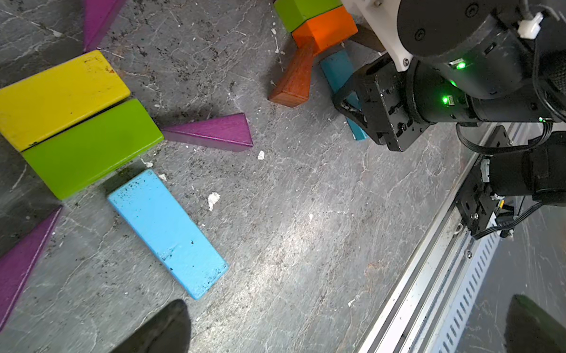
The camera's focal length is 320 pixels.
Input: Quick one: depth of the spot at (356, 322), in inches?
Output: approx. 12.5 inches
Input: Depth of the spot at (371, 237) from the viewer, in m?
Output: approx. 0.336 metres
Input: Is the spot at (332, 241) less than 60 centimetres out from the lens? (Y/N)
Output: Y
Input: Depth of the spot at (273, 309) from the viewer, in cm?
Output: approx. 28.1 centimetres
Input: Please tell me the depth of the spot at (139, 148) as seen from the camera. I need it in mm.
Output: approx. 216 millimetres
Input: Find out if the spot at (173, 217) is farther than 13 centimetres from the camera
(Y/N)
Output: Y
